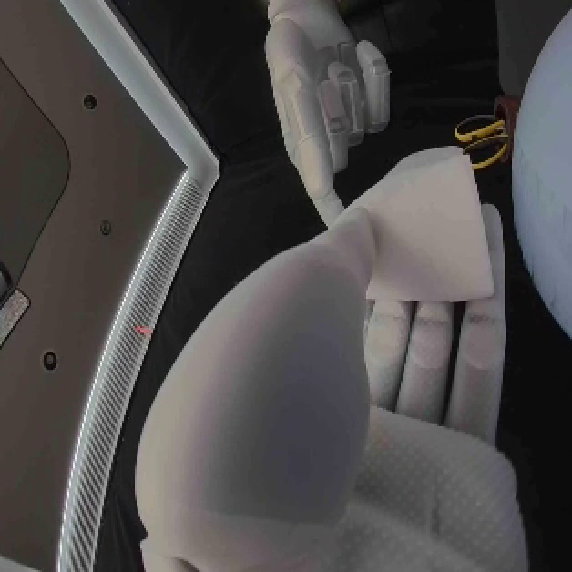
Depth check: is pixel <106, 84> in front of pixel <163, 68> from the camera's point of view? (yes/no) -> Yes.
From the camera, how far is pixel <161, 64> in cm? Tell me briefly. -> 110.0 centimetres.
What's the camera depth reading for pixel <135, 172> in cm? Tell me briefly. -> About 114.6 centimetres from the camera.
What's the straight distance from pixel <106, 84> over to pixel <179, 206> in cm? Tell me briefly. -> Looks like 71.0 centimetres.
